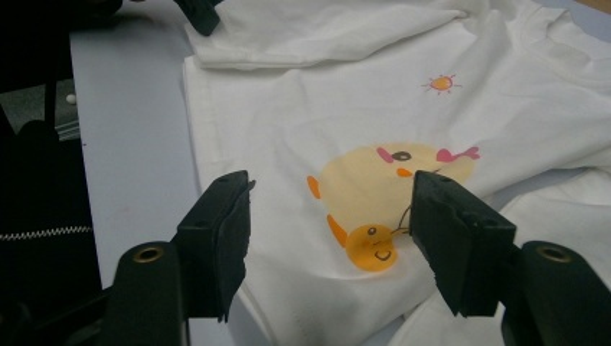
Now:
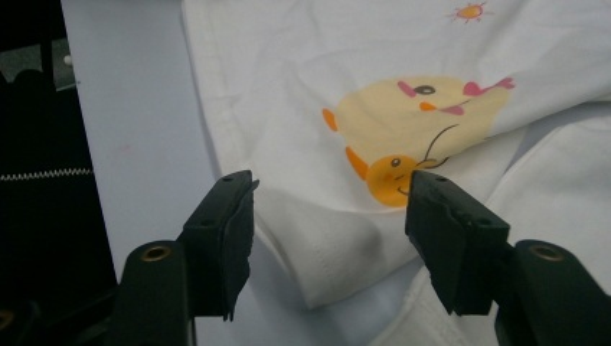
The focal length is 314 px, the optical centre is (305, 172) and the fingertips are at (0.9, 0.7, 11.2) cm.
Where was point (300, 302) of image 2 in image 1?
out of view
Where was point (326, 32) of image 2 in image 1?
[313, 100]
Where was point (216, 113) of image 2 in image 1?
[211, 177]
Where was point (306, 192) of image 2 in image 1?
[290, 259]
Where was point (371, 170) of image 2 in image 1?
[349, 238]
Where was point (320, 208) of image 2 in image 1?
[302, 275]
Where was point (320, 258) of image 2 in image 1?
[300, 327]
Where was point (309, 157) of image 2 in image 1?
[294, 224]
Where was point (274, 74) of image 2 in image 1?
[265, 140]
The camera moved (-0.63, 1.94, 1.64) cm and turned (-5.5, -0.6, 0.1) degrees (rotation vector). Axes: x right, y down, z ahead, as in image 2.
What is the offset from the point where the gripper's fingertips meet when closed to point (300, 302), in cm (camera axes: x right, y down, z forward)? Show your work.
In image 1: out of view, so can't triangulate
Estimated depth ≈ 12.2 cm
Right of the camera = (x - centre x) · depth / focal length = (300 - 305) · 12.2 / 314 = -0.2 cm
Down from the camera = (y - centre y) · depth / focal length = (302 - 172) · 12.2 / 314 = 5.1 cm
Offset = (right, down, depth) - fingertips = (-0.2, 5.1, 12.2) - (0.9, 0.7, 11.2) = (-1.1, 4.4, 1.0) cm
Is that point where the fingertips would close? no
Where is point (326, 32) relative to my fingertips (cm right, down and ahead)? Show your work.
In image 1: (313, 100)
Lens distortion: small
Without the rotation = (313, 100) rotated by (5.5, 0.6, -0.1) degrees = (316, 67)
Parallax in y = 67 - 32 = 35 px
Pixels from centre = 67 - 172 = -105 px
Depth = (focal length · move down - pixels from centre · move ahead) / parallax = (314 · 1.94 - (-105) · 1.64) / 35 = (609.16 - (-172.2)) / 35 = 781.36 / 35 = 22.3 cm
Right of the camera = (x - centre x) · depth / focal length = (326 - 305) · 22.3 / 314 = 1.5 cm
Down from the camera = (y - centre y) · depth / focal length = (32 - 172) · 22.3 / 314 = -9.9 cm
Offset = (right, down, depth) - fingertips = (1.5, -9.9, 22.3) - (0.9, 0.7, 11.2) = (0.6, -10.6, 11.1) cm
Is that point where the fingertips would close? no
